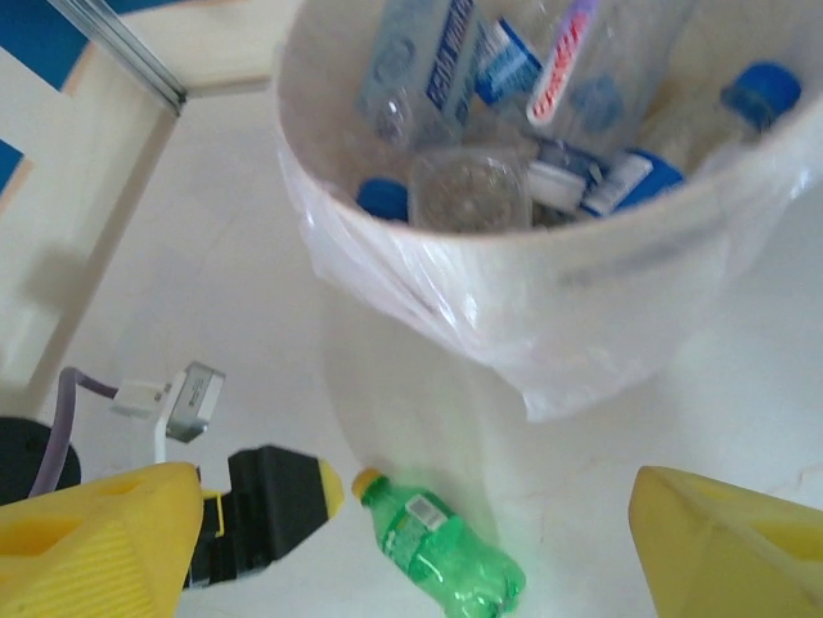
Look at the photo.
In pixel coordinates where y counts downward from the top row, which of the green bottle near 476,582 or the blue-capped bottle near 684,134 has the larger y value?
the green bottle

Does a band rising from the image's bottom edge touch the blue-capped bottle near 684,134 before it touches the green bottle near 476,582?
no

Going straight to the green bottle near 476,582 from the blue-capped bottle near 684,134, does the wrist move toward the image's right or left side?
left

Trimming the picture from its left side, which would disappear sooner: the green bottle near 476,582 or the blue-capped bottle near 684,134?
the green bottle

